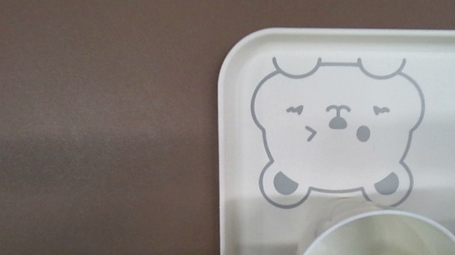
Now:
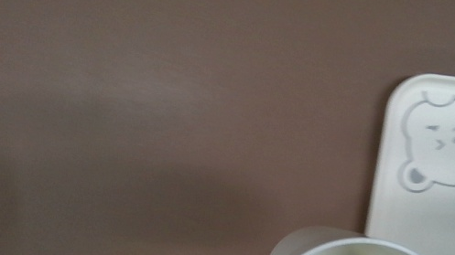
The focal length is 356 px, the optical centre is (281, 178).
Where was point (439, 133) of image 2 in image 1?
[307, 117]
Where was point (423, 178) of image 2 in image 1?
[295, 186]
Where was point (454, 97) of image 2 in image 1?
[318, 61]
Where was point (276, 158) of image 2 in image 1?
[79, 182]
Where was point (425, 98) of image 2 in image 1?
[276, 67]
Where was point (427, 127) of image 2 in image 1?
[287, 110]
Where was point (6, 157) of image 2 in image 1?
out of view
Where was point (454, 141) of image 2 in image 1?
[330, 125]
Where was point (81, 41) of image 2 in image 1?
out of view
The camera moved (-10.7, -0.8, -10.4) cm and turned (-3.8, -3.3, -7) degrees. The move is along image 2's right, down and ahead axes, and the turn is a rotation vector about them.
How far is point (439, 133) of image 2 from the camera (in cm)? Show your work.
In image 1: (307, 117)
Lens distortion: small
Without the rotation = (307, 117) rotated by (3.8, 3.3, 7) degrees = (337, 97)
Shift in x = 337 - 439 = -102 px
Pixels from centre = 337 - 281 = 56 px
Depth = (focal length · move right - pixels from centre · move ahead) / shift = (356 · (-10.7) - 56 · (-10.4)) / (-102) = (-3809.2 - (-582.4)) / (-102) = -3226.8 / (-102) = 31.6 cm
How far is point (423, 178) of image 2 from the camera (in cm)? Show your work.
In image 1: (295, 186)
Lens distortion: small
Without the rotation = (295, 186) rotated by (3.8, 3.3, 7) degrees = (316, 165)
Shift in x = 316 - 423 = -107 px
Pixels from centre = 316 - 281 = 35 px
Depth = (focal length · move right - pixels from centre · move ahead) / shift = (356 · (-10.7) - 35 · (-10.4)) / (-107) = (-3809.2 - (-364)) / (-107) = -3445.2 / (-107) = 32.2 cm
